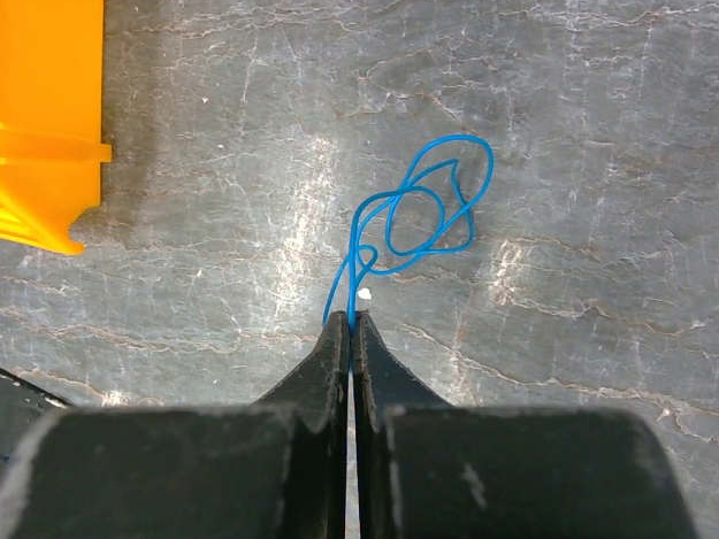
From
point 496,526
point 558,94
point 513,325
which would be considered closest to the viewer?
point 496,526

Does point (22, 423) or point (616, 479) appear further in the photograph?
point (22, 423)

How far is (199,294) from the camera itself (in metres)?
0.26

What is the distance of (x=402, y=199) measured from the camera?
22.7cm

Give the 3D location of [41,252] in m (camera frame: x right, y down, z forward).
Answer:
(-0.203, -0.011, 0.284)

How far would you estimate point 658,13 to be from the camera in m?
0.19

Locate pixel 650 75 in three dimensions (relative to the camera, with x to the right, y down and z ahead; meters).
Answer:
(0.126, -0.084, 0.194)

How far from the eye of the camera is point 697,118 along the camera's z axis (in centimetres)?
19.2

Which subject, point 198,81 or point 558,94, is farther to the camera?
point 198,81

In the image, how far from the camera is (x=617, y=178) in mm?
203

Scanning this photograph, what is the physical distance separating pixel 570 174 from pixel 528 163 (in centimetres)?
1.9

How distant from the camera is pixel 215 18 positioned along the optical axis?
9.17 inches

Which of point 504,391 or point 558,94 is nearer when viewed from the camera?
point 558,94

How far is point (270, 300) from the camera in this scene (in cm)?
25.3

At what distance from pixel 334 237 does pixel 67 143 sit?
143 mm

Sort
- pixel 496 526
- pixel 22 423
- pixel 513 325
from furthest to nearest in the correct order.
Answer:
pixel 22 423, pixel 513 325, pixel 496 526

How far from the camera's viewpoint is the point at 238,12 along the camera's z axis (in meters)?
0.23

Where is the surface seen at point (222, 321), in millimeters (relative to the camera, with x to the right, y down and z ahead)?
(-80, 30, 262)

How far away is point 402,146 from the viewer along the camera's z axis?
222mm

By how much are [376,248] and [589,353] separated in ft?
0.38

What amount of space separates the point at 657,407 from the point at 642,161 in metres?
0.12

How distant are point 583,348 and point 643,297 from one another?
0.04m
